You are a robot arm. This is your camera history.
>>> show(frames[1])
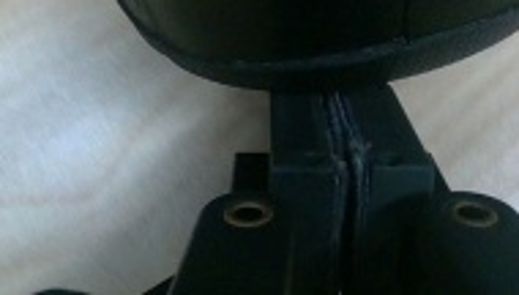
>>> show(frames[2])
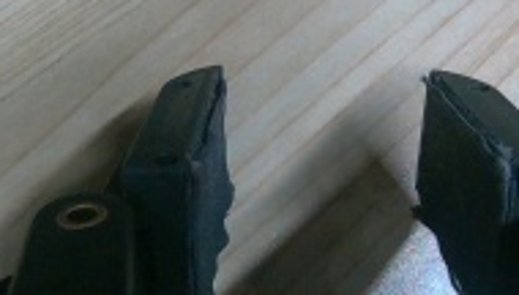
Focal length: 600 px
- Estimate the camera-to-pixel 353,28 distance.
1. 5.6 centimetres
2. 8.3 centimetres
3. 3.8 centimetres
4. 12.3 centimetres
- 4
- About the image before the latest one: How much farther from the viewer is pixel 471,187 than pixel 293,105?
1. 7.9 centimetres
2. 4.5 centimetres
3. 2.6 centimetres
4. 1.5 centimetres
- 3
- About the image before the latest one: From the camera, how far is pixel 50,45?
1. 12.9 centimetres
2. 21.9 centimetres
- 1
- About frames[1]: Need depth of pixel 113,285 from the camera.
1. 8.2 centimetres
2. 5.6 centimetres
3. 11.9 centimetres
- 3
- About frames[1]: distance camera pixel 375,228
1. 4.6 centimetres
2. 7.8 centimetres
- 2
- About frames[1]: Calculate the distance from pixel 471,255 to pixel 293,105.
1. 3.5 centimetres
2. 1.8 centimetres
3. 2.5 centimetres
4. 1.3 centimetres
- 1
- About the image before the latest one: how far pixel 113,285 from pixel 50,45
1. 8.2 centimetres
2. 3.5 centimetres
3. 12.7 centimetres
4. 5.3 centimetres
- 4
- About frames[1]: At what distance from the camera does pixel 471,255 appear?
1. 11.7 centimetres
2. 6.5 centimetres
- 2
